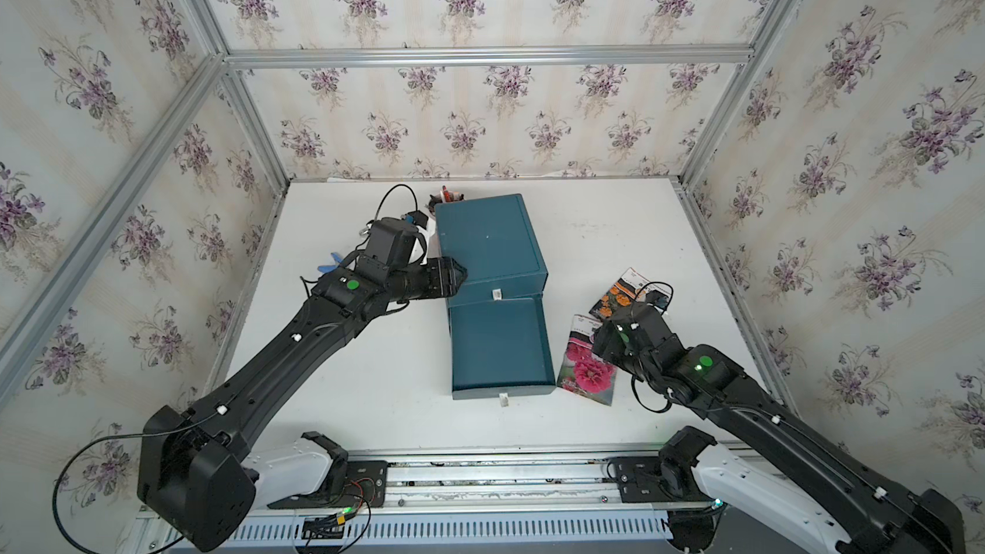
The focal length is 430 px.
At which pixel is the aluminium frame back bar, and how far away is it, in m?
(403, 53), 0.969 m
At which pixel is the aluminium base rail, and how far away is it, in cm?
(476, 479), 76.5 cm
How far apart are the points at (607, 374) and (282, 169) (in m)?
0.99
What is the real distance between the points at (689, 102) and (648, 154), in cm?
17.9
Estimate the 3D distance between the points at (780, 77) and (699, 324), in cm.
56.8
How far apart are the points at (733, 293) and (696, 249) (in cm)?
13.4
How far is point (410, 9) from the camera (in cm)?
91.4
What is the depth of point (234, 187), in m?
1.04
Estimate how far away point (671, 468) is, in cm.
65.7
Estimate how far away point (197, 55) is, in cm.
89.0
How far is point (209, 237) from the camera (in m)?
0.94
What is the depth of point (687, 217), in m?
1.16
